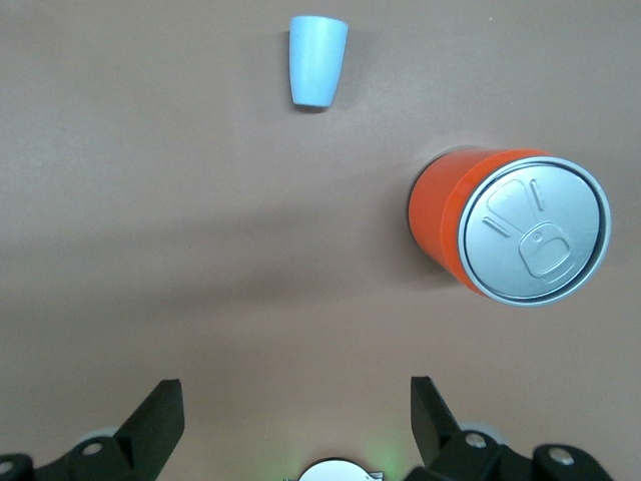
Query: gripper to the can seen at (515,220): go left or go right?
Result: Right.
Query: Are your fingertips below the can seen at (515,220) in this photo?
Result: Yes.
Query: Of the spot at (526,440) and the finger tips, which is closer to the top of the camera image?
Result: The finger tips.
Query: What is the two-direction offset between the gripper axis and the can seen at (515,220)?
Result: Right: 8.7 in; up: 2.1 in.
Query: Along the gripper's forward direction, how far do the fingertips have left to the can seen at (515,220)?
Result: 10.2 in.
